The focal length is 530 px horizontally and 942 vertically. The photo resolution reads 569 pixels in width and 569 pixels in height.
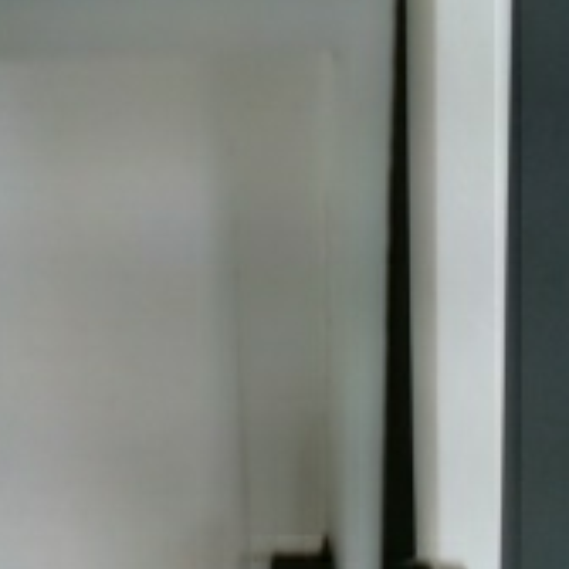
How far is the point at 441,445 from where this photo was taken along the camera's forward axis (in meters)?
0.163

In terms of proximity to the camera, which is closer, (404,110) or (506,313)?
(404,110)

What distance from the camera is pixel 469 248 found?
6.05 inches

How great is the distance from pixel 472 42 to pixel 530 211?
54 millimetres

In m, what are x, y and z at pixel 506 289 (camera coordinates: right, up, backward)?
(0.078, -0.001, -0.185)

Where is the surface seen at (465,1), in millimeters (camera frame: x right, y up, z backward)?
(48, 43, -143)

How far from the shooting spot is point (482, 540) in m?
0.169

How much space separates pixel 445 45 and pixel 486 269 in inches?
1.52

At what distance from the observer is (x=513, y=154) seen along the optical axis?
0.177m

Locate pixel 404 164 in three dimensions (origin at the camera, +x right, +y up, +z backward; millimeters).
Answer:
(34, 19, -151)

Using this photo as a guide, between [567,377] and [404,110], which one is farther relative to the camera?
[567,377]

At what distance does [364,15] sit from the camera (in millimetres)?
144

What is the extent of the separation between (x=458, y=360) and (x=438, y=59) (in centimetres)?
5.1

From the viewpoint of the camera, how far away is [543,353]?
190 mm

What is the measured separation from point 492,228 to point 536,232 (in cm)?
4.0

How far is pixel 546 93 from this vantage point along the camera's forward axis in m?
0.174

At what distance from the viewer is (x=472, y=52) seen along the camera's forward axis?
145mm

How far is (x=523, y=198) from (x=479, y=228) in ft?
0.123

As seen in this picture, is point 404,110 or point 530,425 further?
point 530,425

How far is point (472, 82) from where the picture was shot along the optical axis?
0.146 m
